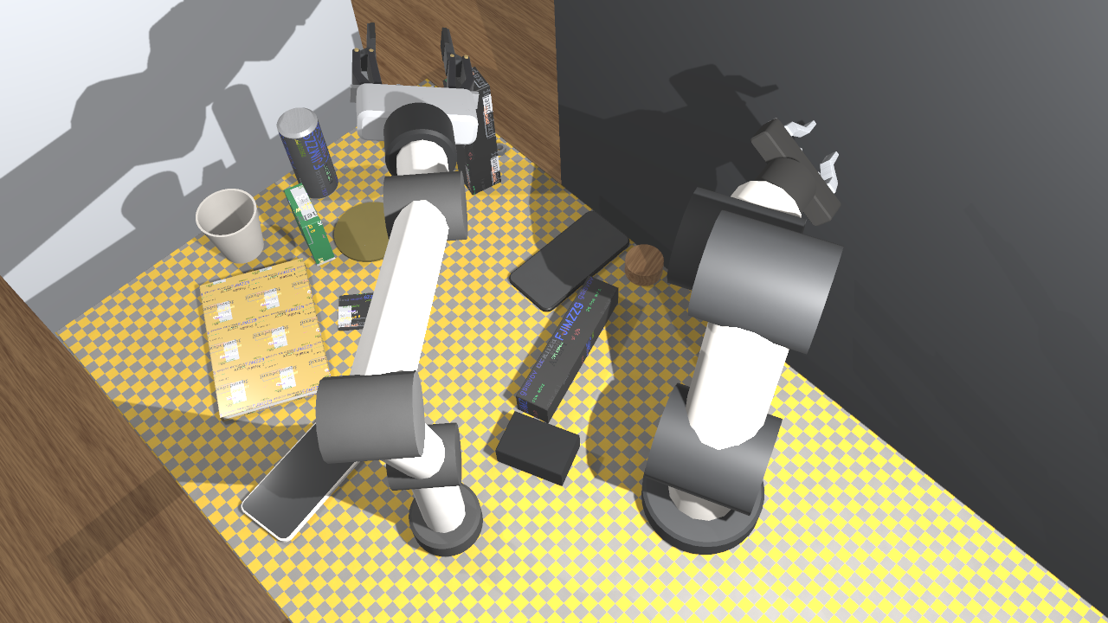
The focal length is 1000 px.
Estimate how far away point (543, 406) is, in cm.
118.0
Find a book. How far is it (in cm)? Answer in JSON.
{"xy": [263, 339], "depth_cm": 126.9}
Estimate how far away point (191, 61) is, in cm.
143.1
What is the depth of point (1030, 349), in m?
1.314
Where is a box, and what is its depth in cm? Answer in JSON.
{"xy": [537, 448], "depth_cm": 115.5}
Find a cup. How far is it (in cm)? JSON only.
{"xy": [230, 219], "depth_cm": 135.0}
